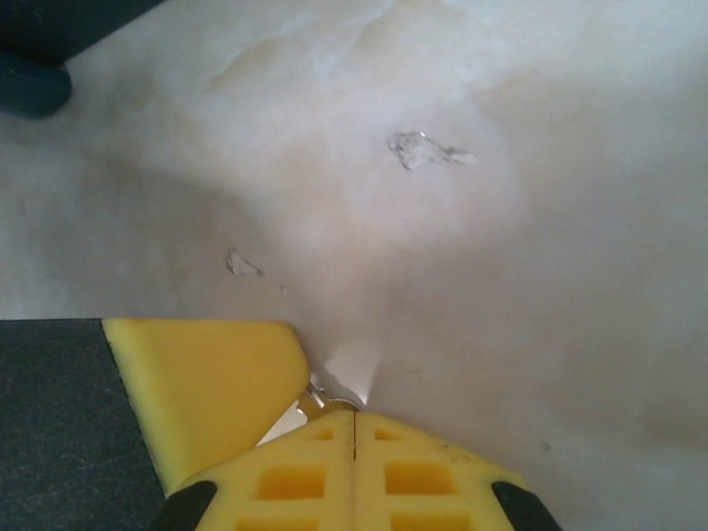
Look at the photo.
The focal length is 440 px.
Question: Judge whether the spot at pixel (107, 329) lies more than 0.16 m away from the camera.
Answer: no

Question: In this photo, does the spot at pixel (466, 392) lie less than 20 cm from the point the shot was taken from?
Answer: yes

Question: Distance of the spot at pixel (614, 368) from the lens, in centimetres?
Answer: 7.3 cm

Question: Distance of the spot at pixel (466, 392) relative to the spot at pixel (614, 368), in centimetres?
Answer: 2.6 cm

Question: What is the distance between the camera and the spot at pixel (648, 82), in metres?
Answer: 0.066 m

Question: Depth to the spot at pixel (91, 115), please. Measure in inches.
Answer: 5.0 in

